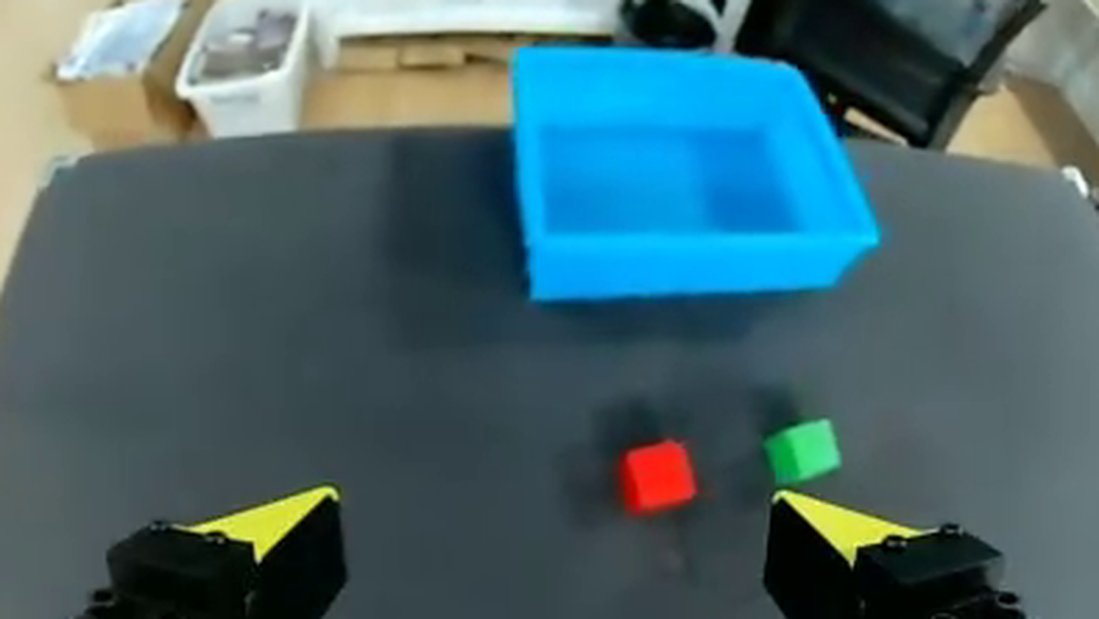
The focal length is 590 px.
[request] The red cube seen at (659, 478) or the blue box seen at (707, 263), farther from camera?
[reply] blue box
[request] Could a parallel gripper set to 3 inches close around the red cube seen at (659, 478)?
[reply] Yep
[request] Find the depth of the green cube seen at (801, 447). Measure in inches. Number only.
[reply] 12.2
